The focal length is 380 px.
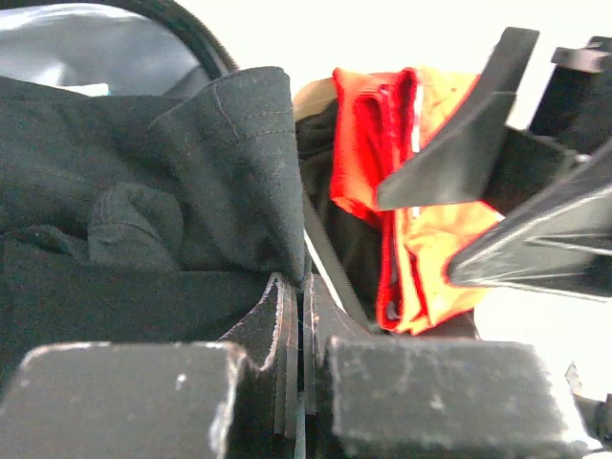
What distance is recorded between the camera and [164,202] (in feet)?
0.536

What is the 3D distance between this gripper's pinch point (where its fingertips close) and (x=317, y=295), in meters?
0.038

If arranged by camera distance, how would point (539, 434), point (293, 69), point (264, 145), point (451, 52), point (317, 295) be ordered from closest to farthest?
1. point (539, 434)
2. point (317, 295)
3. point (264, 145)
4. point (293, 69)
5. point (451, 52)

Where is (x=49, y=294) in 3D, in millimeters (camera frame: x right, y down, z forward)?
(-109, 26, 157)

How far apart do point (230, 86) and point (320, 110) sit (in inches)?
9.14

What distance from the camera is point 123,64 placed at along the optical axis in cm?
23.2

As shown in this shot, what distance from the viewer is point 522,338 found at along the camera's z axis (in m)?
0.606

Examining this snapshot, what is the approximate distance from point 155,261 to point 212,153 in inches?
2.10

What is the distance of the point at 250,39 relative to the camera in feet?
1.229

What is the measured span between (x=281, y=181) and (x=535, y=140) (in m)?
0.145

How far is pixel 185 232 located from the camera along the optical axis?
163 mm

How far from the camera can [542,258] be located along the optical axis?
158 mm

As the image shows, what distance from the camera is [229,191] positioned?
147mm

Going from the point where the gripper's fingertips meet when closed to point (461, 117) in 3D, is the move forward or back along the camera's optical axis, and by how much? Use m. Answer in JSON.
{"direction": "forward", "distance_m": 0.060}

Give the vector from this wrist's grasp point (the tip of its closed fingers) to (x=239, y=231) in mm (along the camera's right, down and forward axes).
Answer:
(-23, -18, 0)

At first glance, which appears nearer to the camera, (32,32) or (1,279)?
(1,279)

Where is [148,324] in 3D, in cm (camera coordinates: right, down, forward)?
(-6.6, 3.9, 15.5)

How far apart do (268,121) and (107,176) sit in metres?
0.086

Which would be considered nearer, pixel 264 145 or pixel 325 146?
pixel 264 145

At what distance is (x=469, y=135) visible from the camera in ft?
0.680

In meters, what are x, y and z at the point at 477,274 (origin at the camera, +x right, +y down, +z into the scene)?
(0.071, 0.018, 0.156)

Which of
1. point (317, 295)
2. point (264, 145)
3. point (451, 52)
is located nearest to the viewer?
point (317, 295)

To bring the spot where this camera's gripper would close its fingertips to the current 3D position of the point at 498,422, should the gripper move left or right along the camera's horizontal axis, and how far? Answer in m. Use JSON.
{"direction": "right", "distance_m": 0.019}

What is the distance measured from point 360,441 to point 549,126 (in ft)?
0.716

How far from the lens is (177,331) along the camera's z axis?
0.506 feet

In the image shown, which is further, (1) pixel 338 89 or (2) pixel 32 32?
(1) pixel 338 89

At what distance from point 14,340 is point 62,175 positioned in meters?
0.073
